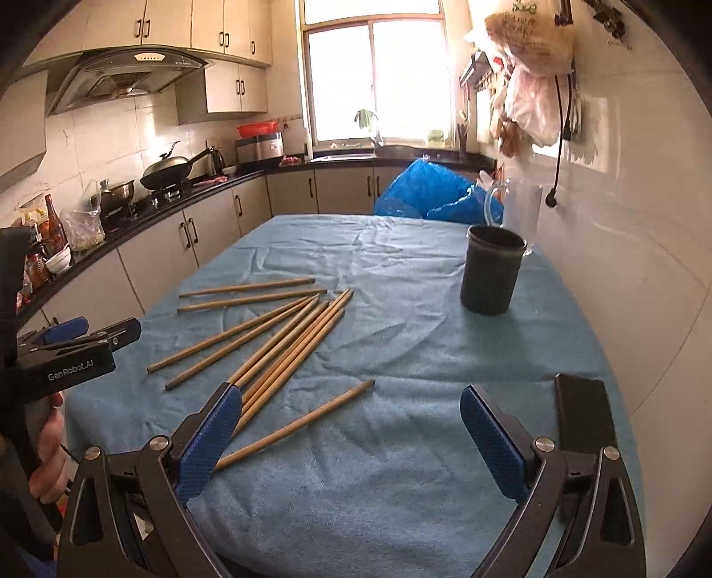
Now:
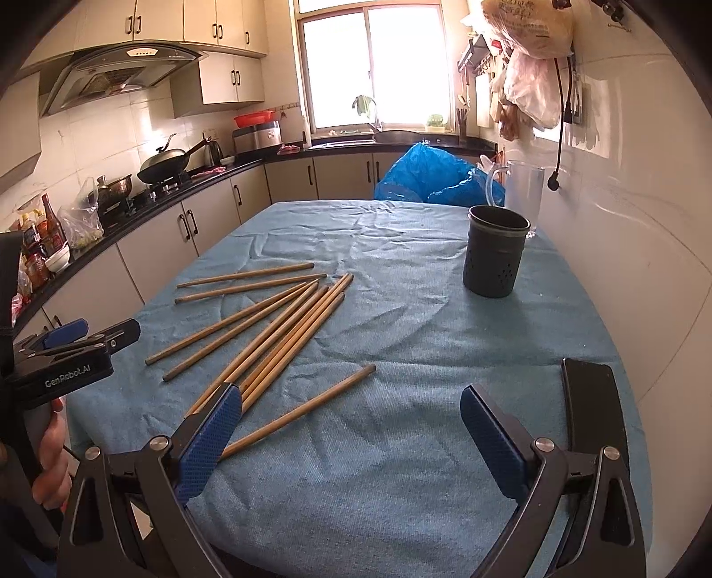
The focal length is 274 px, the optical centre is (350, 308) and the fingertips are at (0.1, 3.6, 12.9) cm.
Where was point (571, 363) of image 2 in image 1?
[564, 378]
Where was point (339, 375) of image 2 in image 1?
[339, 388]
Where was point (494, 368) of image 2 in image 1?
[489, 383]
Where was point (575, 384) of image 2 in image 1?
[568, 399]
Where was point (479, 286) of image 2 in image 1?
[476, 304]
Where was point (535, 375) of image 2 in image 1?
[529, 391]
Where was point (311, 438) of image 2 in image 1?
[312, 448]
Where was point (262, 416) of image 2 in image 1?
[264, 426]
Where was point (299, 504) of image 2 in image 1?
[300, 511]
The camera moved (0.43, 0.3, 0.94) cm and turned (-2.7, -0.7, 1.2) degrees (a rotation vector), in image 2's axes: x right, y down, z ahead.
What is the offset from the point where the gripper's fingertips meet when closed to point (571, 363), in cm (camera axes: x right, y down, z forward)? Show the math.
Same point in image 1: (564, 378)
Lens distortion: too large to triangulate
Estimated depth ≈ 20.8 cm
Right of the camera ≈ 22.5 cm
Down from the camera ≈ 5.6 cm
From the fingertips = (right, down, depth) − fingertips = (22.5, 5.6, 20.8) − (0.1, 3.6, 12.9) = (22.4, 2.0, 7.9) cm
Between the fingers? no
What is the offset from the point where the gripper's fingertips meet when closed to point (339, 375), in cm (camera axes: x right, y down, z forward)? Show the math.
Same point in image 1: (339, 388)
Lens distortion: small
Without the rotation = (339, 388) rotated by (2.7, 0.7, -1.2) degrees = (344, 374)
Disparity in x = 344 − 339 = 5 px, too small to triangulate
Estimated depth ≈ 24.7 cm
Right of the camera = (x − centre x) × depth ÷ focal length = (339 − 350) × 24.7 ÷ 274 = -1.0 cm
Down from the camera = (y − centre y) × depth ÷ focal length = (375 − 308) × 24.7 ÷ 274 = 6.0 cm
From the fingertips = (right, down, depth) − fingertips = (-1.0, 6.0, 24.7) − (0.1, 3.6, 12.9) = (-1.1, 2.4, 11.8) cm
Between the fingers? no
